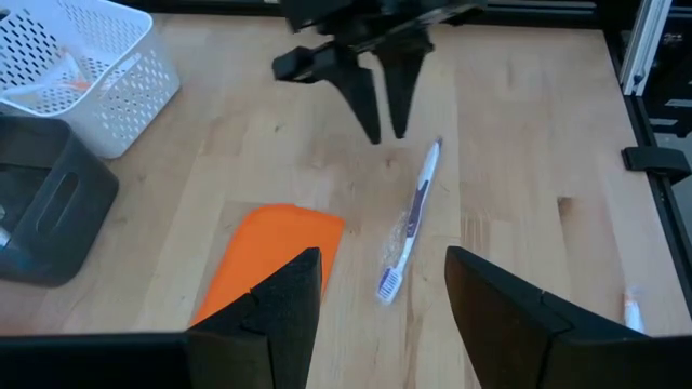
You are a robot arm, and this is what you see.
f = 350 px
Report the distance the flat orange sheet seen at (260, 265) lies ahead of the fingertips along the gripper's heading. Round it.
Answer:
18 cm
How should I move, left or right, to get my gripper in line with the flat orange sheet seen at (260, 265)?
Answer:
left
